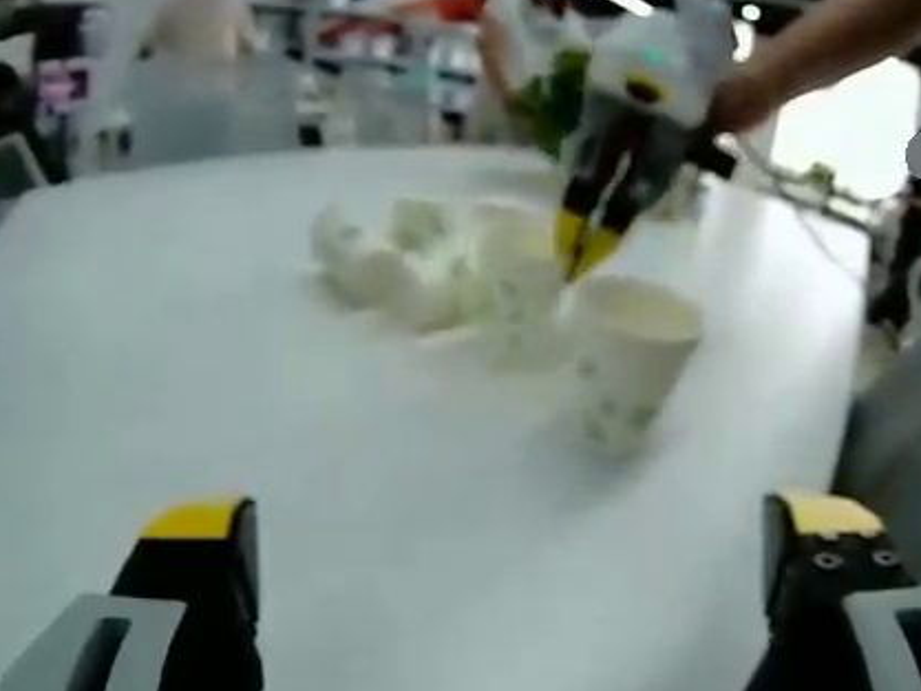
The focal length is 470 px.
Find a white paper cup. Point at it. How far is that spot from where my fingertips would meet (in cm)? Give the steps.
Where the fingertips would meet: at (485, 483), depth: about 12.4 cm
White paper cup: at (634, 387), depth: about 23.0 cm
Forward = object depth - fingertip depth = 23.0 - 12.4 = 10.6 cm
Right of the fingertips: about 7.4 cm
Down from the fingertips: about -0.7 cm
Distance = sqrt(forward^2 + right^2 + down^2) = sqrt(10.6^2 + 7.4^2 + (-0.7)^2) = 12.9 cm
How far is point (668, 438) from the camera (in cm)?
28.3
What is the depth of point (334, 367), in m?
0.30
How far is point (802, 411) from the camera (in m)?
0.32
